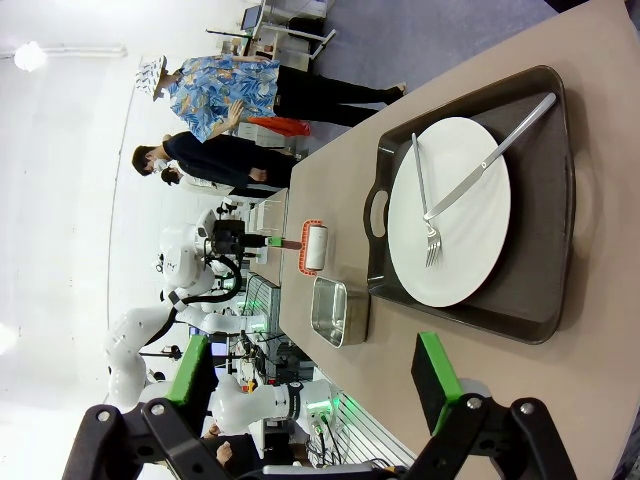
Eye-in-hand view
What's the distance to the spot at (126, 25) from the camera position?

about 11.8 feet

At what distance from the camera does the spot at (579, 116) appear?

about 0.9 feet

How far does the camera sit from the spot at (28, 325)?

about 12.1 feet

dist the spot at (607, 434) to the spot at (87, 372)?

about 17.5 feet

Need depth of the spot at (438, 90) from the camera.

about 1.7 feet

Would you say the spot at (58, 134) is behind the spot at (607, 434), depth-wise, from the camera's view?

yes

The spot at (58, 134) to the spot at (126, 25), how far?

about 5.6 feet

